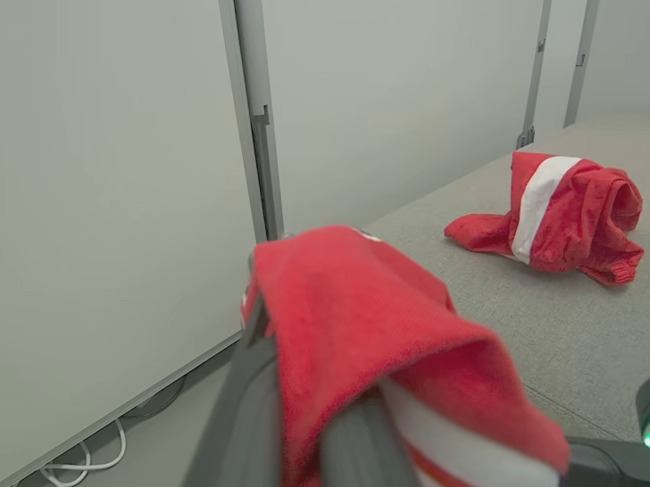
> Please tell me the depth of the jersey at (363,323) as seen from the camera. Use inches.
It's 2.9 in away.
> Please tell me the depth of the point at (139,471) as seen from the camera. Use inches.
It's 28.2 in away.
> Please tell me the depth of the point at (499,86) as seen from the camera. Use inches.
It's 50.4 in away.
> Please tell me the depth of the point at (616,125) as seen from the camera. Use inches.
It's 37.6 in away.
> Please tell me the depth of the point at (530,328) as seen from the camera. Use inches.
It's 17.3 in away.
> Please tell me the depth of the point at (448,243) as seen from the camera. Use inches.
It's 22.9 in away.
